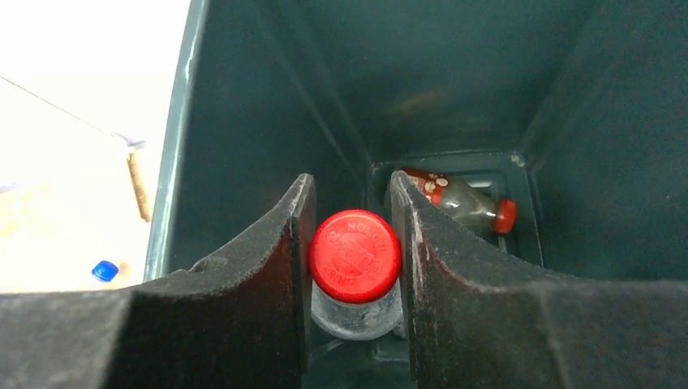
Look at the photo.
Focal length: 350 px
Need depth of the red cap at <355, 256> from the camera. Answer in m. Answer in JSON.
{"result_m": 0.120}
Depth-wise, which is further back, the spot at pixel <516, 361> or the spot at pixel <509, 202>? Answer in JSON.
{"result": "spot at pixel <509, 202>"}
What is the true 3D distance from the red cap at <355, 256> to the spot at pixel <406, 84> (m)? Answer in JSON.
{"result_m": 0.175}
Has the spot at pixel <483, 83> got more than 0.5 meters of space between it and the camera? Answer in JSON.
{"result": false}
what's the real distance the spot at pixel <516, 361> to the spot at pixel <473, 244>
Answer in m. Answer in JSON.
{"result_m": 0.041}
Tell me the distance between the camera and the spot at pixel <598, 94>. Answer in m. Answer in JSON.
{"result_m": 0.236}
What distance is there between the spot at pixel <509, 202> and the spot at pixel <623, 68> (m)? Answer in JSON.
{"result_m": 0.136}
